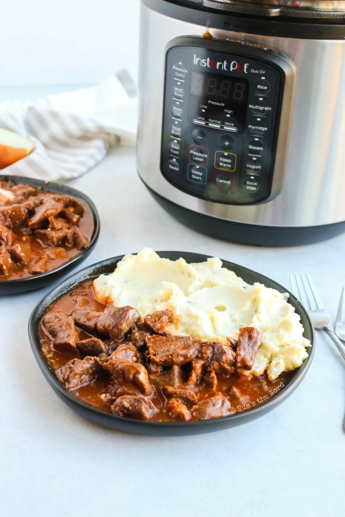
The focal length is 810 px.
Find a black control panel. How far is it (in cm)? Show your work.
Position in the image: (221, 121)
Endpoints: (218, 40), (224, 201)
Span in pixels = sqrt((224 - 218)^2 + (201 - 40)^2) = 161 px
Real span: about 16.7 cm
Depth = focal length * real span / span in pixels = 810 * 16.7 / 161 = 84.0 cm
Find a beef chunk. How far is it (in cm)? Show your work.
Position in the image: (172, 349)
Endpoints: (147, 350), (200, 348)
Span in pixels = sqrt((200 - 147)^2 + (350 - 348)^2) = 53 px
Real span: about 4.7 cm
Depth = focal length * real span / span in pixels = 810 * 4.7 / 53 = 71.8 cm
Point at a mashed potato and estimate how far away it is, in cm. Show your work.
Position in the image: (208, 305)
Endpoints: (101, 275), (309, 344)
Span in pixels = sqrt((309 - 101)^2 + (344 - 275)^2) = 219 px
Real span: about 21.2 cm
Depth = focal length * real span / span in pixels = 810 * 21.2 / 219 = 78.4 cm
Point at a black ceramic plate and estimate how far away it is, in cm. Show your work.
Position in the image: (165, 425)
Endpoints: (32, 346), (308, 367)
Span in pixels = sqrt((308 - 32)^2 + (367 - 346)^2) = 277 px
Real span: about 23.3 cm
Depth = focal length * real span / span in pixels = 810 * 23.3 / 277 = 68.1 cm
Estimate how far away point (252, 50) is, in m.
0.784
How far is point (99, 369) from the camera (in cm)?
70.9
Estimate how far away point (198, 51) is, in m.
0.813
